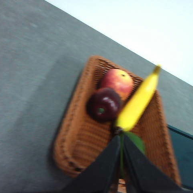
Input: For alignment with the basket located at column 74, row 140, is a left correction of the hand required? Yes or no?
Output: Yes.
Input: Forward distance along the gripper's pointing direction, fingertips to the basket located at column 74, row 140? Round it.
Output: Approx. 13 centimeters.
